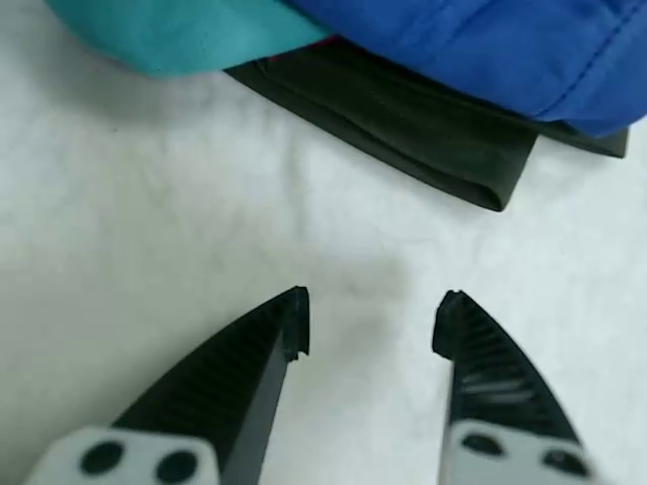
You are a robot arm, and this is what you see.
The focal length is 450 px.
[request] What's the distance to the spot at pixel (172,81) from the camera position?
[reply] 0.157 meters
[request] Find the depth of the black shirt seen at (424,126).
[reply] 0.158 meters
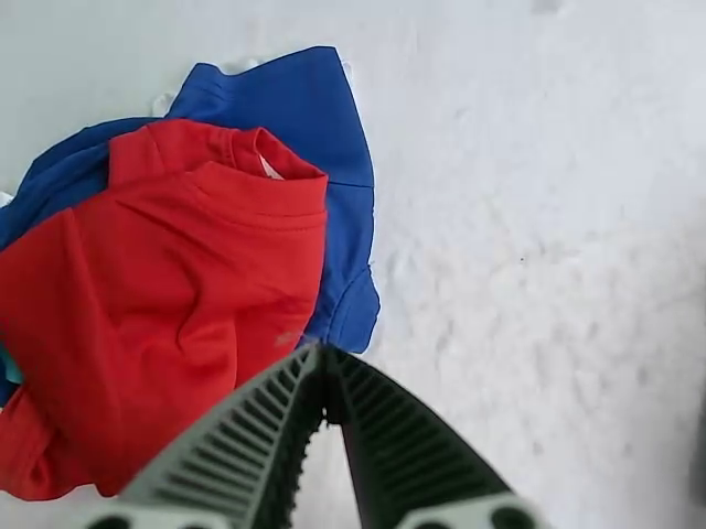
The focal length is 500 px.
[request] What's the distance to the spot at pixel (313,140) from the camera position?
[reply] 0.300 meters
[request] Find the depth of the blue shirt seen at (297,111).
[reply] 0.306 meters
